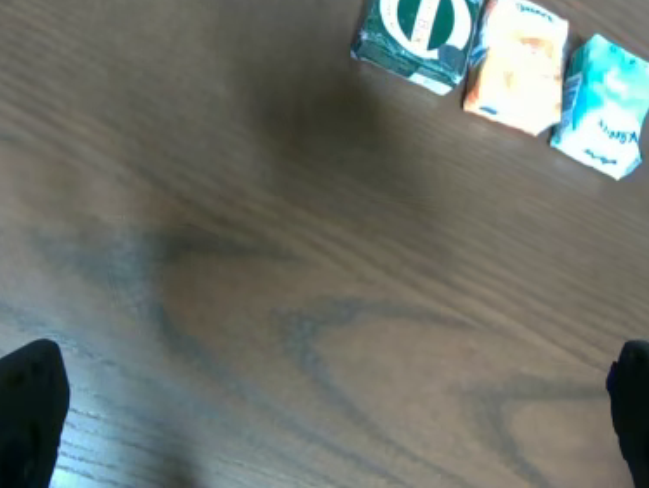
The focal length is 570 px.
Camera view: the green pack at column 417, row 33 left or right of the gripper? The green pack at column 417, row 33? right.
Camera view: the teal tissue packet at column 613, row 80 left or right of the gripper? The teal tissue packet at column 613, row 80? right.
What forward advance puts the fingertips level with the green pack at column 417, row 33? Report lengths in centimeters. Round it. The green pack at column 417, row 33: 24 centimeters.
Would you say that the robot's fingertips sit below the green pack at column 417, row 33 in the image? Yes.
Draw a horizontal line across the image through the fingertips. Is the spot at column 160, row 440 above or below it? The spot at column 160, row 440 appears below the fingertips in the image.
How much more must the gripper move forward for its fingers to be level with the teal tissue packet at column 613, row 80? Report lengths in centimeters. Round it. 25 centimeters forward.
